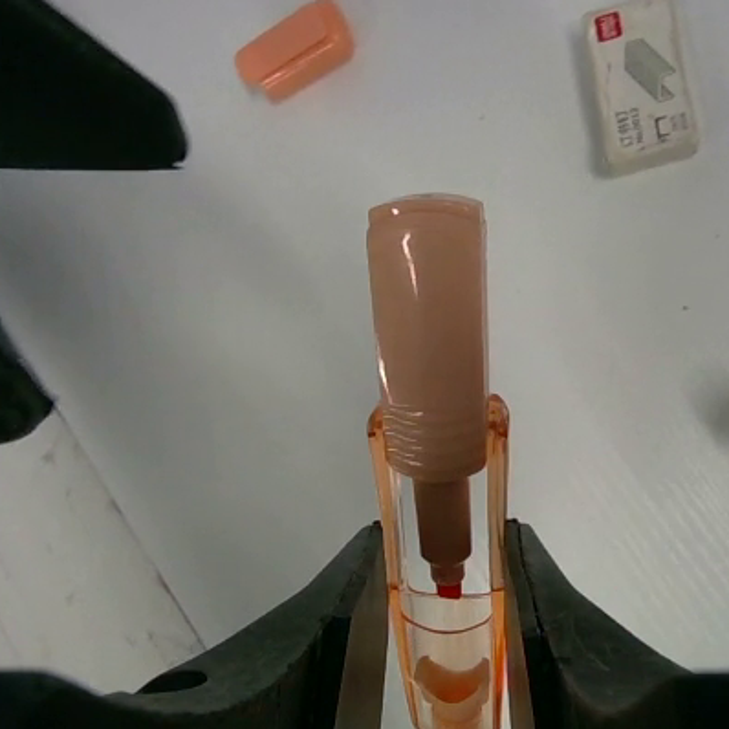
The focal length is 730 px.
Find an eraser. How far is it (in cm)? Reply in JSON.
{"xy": [647, 119], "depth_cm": 24.0}
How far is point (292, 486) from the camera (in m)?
0.31
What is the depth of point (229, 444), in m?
0.32
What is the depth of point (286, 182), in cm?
29.7
